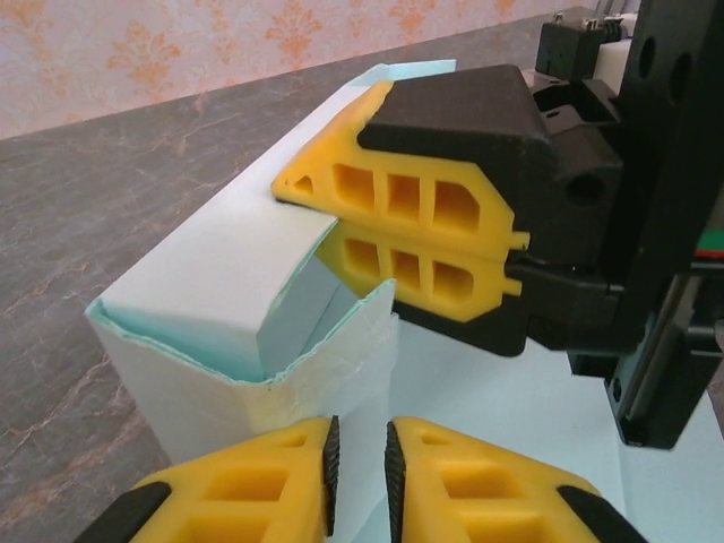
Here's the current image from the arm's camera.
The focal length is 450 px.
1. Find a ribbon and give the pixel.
I'd need a view that shows the ribbon, and this one doesn't.
2. How far forward must the end effector still travel before its fingertips draw level with the paper box near (216, 284)?
Close to 0.009 meters.
